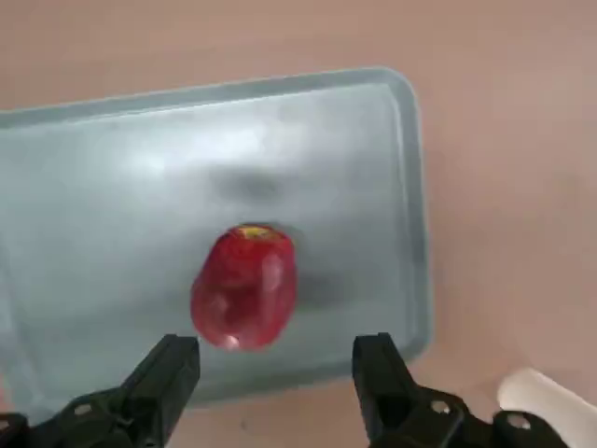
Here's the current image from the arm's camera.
What does the red apple near (245, 286) measure across in centimetres?
Approx. 7.1 cm.
which is nearer, the red apple near (245, 286) or the gray tray near (391, 187)
The red apple.
